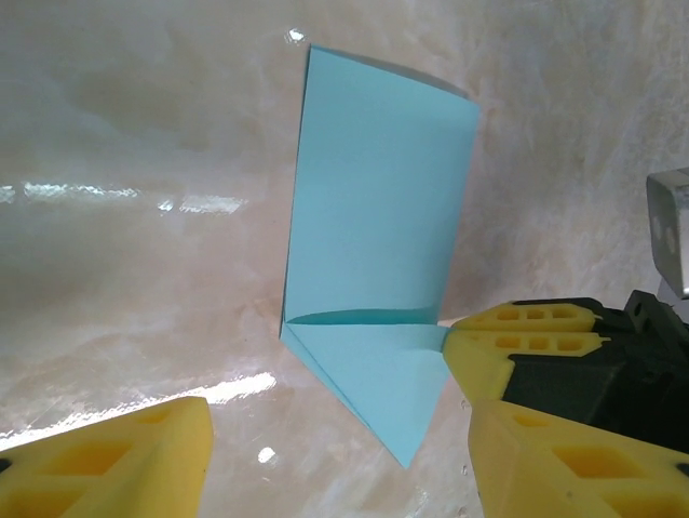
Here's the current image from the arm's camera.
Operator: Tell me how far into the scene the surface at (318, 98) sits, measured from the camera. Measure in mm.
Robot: 143
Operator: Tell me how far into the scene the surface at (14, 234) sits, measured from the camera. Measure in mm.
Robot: 95
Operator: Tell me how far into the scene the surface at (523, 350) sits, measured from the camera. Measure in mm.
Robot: 154
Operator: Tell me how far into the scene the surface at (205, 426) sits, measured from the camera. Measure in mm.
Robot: 89
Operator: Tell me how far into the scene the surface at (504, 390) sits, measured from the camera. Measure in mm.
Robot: 154
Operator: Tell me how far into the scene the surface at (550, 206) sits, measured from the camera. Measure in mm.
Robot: 290
